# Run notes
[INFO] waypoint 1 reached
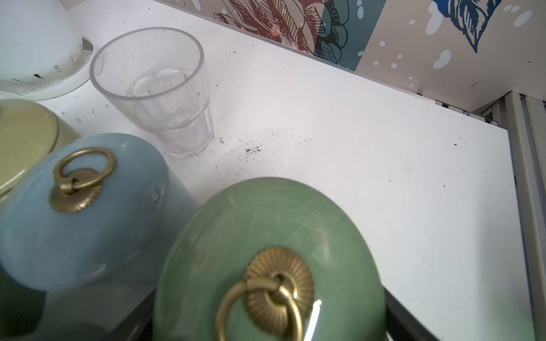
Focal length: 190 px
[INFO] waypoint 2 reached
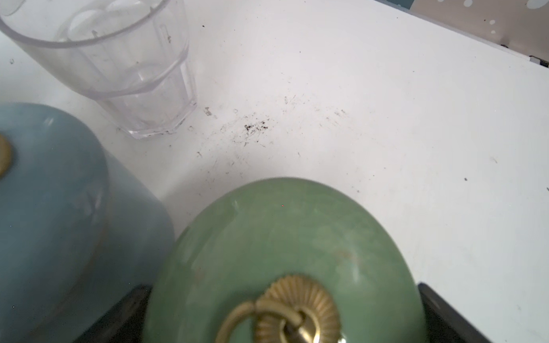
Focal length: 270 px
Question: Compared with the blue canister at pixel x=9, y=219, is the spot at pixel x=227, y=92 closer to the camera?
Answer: no

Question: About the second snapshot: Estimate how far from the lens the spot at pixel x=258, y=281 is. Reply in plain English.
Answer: Estimated at 2.8 in.

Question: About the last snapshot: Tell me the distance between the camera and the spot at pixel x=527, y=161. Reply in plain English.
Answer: The depth is 7.7 in.

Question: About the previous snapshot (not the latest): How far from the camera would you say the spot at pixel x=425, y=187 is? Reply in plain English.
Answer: Depth: 8.2 in.

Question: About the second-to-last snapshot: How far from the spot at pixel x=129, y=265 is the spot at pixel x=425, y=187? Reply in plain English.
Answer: 10.5 in or so.

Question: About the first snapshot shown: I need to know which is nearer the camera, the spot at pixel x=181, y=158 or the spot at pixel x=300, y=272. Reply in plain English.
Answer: Looks like the spot at pixel x=300, y=272.

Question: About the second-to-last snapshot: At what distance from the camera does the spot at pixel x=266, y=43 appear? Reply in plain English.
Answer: That's 12.4 in.

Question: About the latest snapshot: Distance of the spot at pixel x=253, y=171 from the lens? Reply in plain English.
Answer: Approximately 7.3 in.

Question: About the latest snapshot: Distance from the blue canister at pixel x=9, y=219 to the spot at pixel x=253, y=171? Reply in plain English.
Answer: My estimate is 4.9 in.

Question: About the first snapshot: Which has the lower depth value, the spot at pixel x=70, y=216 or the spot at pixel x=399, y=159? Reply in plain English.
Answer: The spot at pixel x=70, y=216, it seems.

